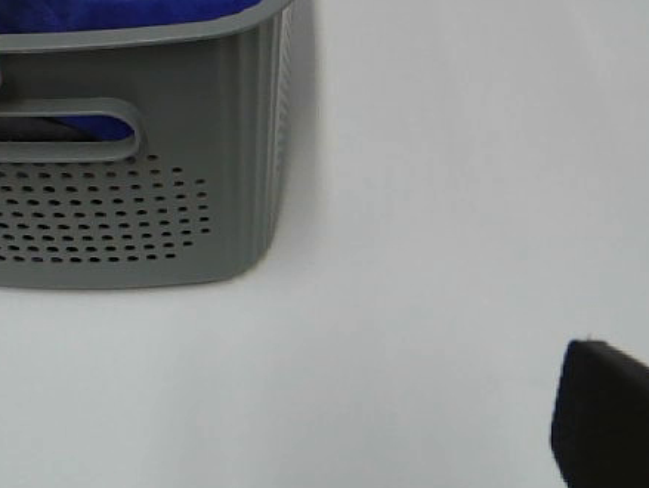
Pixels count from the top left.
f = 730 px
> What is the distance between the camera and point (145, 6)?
Maybe 17.5 in.
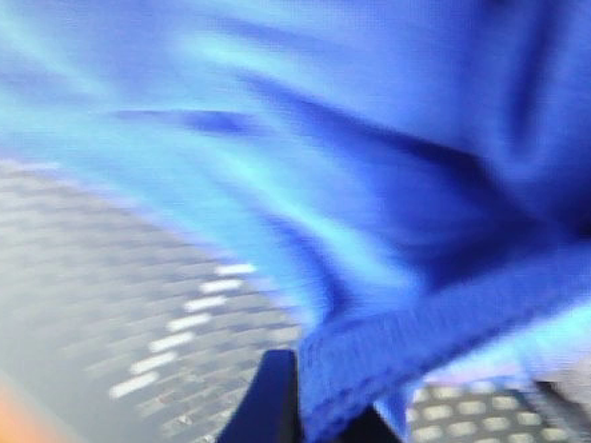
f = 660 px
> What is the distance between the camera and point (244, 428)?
Maybe 3.5 in.
